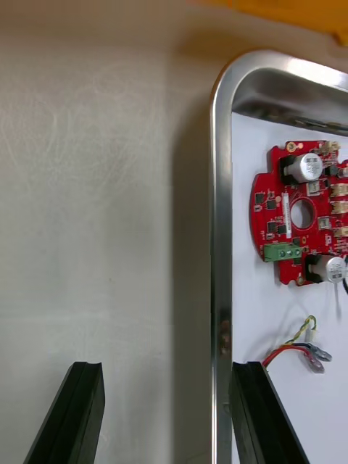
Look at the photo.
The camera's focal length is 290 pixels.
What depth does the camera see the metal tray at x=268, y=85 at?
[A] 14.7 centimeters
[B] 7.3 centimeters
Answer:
[A]
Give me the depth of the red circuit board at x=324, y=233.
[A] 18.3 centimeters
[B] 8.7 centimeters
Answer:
[A]
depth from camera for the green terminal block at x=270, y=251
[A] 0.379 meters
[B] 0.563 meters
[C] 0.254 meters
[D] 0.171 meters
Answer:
[D]
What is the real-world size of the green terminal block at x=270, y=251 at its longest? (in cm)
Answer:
2.3 centimeters
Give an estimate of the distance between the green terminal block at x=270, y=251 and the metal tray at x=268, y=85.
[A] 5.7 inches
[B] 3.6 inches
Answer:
[B]
